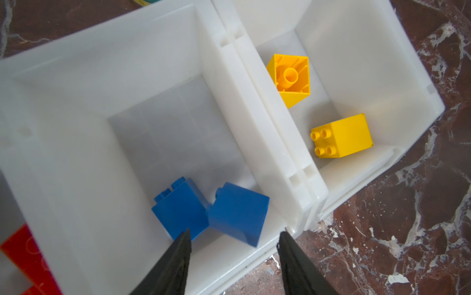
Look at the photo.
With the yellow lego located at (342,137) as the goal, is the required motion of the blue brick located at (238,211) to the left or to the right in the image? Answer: right
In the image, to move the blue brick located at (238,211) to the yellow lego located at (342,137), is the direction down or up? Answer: up
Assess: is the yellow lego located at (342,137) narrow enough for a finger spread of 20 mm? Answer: nope
